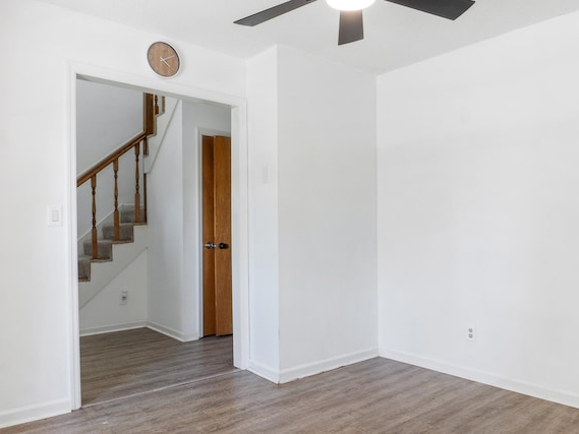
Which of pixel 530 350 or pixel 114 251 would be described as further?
pixel 114 251

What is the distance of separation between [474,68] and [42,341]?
3.34m

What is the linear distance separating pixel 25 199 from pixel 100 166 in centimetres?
259

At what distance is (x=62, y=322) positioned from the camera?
9.11 feet

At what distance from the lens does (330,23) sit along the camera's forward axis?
3.01 meters

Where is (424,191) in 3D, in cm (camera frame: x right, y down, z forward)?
(106, -20, 364)

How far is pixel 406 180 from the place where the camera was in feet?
12.4

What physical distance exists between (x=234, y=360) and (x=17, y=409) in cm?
152

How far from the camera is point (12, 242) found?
2.63 metres

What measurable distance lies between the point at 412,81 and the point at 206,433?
296 cm

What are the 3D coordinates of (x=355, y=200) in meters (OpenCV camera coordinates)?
(0.55, -0.13, 3.83)

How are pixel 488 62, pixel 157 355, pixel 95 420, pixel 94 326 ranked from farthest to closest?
pixel 94 326
pixel 157 355
pixel 488 62
pixel 95 420

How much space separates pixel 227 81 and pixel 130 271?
260 cm

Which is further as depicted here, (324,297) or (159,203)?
(159,203)

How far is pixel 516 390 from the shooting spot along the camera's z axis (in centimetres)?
305

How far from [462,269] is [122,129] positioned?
4.33m

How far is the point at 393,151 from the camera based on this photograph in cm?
388

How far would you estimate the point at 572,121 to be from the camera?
9.26 ft

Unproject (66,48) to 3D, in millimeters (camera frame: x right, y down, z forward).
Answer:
(-1340, -1016, 2821)

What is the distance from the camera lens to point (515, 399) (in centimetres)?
292

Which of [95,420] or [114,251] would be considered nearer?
[95,420]

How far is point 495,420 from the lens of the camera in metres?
2.64

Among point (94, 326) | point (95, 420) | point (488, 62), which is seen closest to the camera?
point (95, 420)
